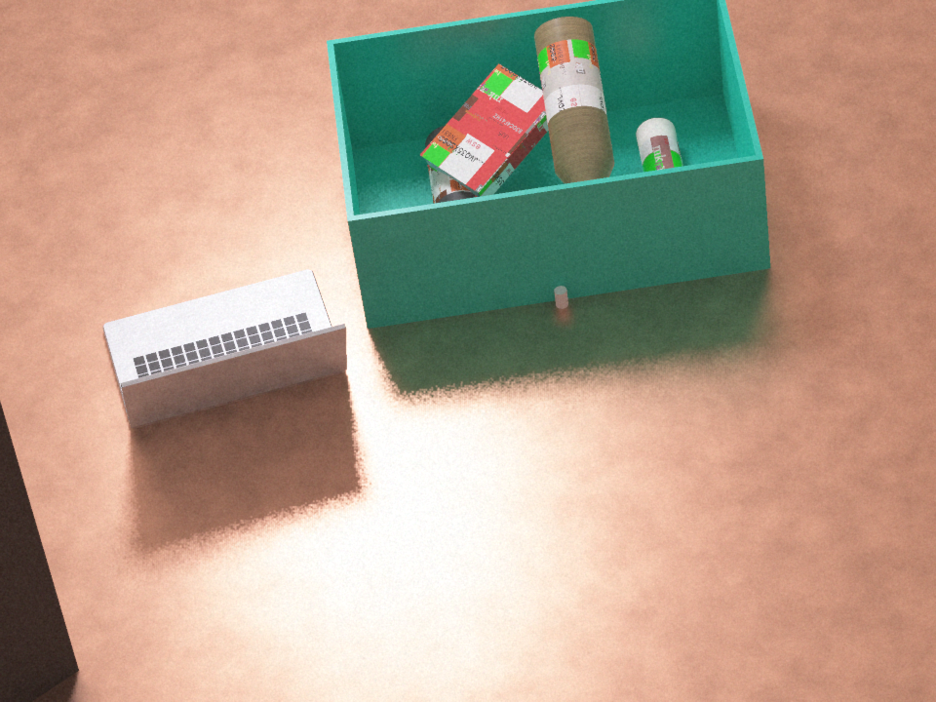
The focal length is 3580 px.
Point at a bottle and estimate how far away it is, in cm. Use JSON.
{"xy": [573, 99], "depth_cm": 522.4}
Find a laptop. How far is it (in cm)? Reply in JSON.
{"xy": [220, 336], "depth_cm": 526.2}
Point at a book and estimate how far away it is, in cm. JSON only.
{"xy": [489, 133], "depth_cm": 533.5}
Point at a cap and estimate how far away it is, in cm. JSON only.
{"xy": [561, 297], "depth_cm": 522.7}
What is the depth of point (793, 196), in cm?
535.6
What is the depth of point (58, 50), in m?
5.776
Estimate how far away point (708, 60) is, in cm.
547.6
